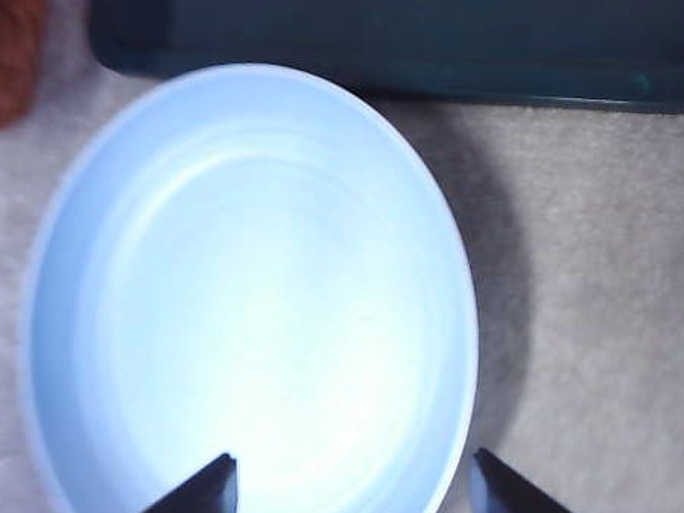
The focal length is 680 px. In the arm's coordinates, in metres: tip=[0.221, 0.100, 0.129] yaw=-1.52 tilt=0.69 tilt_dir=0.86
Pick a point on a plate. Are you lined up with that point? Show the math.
Plate: pixel (252, 343)
Going straight down, the gripper lands at: (526, 430)
Error right in the picture ≈ -0.106 m
Error up in the picture ≈ 0.027 m
Picture right, in the arm's axes = (cos(yaw), sin(yaw)) = (cos(-1.52), sin(-1.52)) = (0.051, -0.999)
Picture up, in the arm's axes = (-sin(yaw), cos(yaw)) = (0.999, 0.051)
Move = error right * picture right + error up * picture up = -0.106 * (0.051, -0.999) + 0.027 * (0.999, 0.051) = (0.022, 0.107) m
Goal = tip + move = (0.221, 0.100) + (0.022, 0.107) = (0.243, 0.207) m
Length of the move = sqrt(0.022^2 + 0.107^2) = 0.109 m
Lined up (within 0.02 m)? 0.109 >= 0.02, so no
